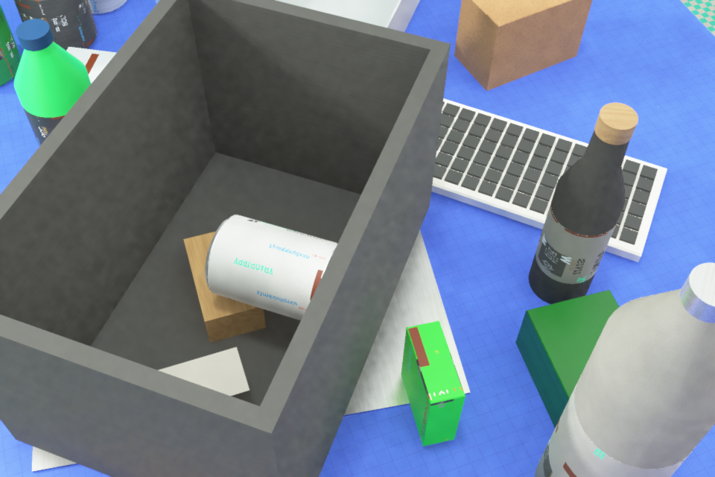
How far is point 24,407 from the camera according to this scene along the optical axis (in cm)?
63.9

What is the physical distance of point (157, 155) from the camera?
79.5 centimetres

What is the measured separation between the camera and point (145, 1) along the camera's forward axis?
109.6 cm

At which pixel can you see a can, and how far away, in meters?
(266, 265), 0.702 meters

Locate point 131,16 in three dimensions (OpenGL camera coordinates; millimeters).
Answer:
(-293, 287, -1076)

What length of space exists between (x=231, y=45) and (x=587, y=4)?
440 millimetres

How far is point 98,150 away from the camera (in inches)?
27.20

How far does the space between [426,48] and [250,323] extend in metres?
0.297

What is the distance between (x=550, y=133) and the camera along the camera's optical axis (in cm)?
93.6

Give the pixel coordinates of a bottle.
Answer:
(584, 211)

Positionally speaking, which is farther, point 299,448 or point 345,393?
point 345,393

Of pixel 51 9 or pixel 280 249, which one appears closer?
pixel 280 249

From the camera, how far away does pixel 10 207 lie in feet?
1.963

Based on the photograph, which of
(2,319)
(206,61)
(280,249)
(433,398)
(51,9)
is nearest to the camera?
(2,319)

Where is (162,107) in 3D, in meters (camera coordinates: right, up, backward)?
(-0.182, 0.122, -0.777)

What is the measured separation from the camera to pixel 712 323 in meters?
0.463

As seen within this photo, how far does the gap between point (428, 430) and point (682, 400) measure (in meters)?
0.256

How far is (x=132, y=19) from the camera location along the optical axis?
1.073 m
